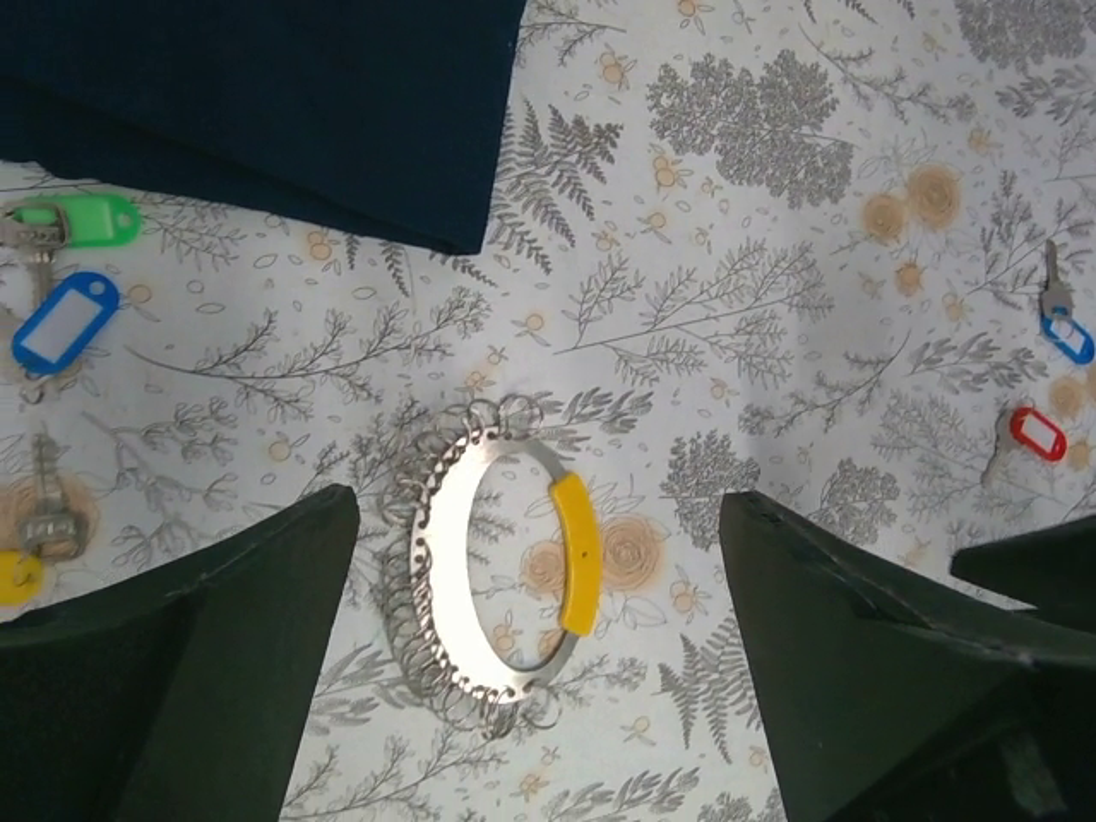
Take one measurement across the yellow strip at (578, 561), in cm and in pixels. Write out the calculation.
True span ≈ 8.3 cm
Endpoints: (572, 473), (585, 637)
Span in the image = √((585 - 572)² + (637 - 473)²) = 165 px
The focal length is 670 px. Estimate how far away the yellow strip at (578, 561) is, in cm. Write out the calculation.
Depth = focal length · true span / span in the image = 670 · 8.3 / 165 = 33.7 cm
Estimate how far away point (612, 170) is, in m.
0.347
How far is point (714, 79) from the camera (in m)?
0.364
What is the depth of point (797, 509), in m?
0.373
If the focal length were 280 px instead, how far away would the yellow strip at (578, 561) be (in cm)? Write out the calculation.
Depth = focal length · true span / span in the image = 280 · 8.3 / 165 = 14.1 cm
